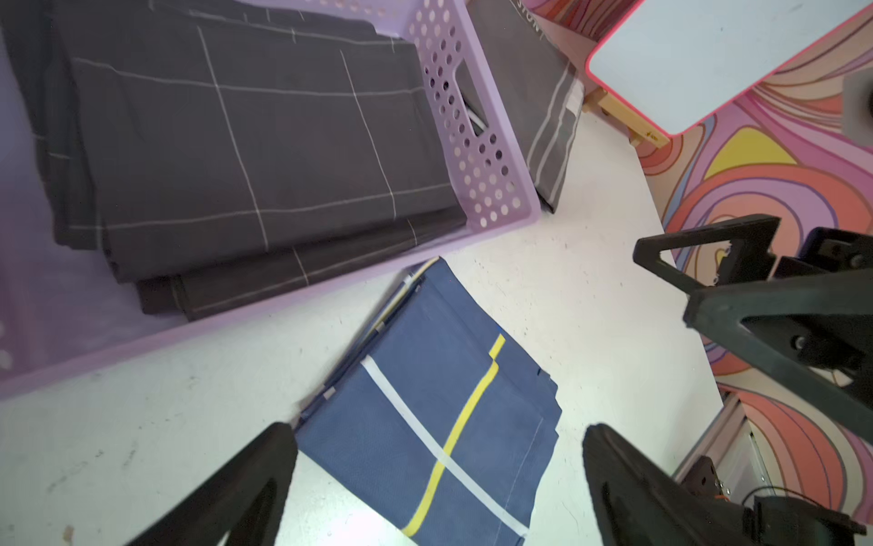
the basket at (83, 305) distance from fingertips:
8.1 in
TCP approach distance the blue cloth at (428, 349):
5.7 in
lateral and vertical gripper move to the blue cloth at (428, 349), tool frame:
left by 0.3 in; down by 3.5 in
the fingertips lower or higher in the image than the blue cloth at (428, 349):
lower
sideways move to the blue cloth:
left by 0.3 in
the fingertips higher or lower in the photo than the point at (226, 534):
higher
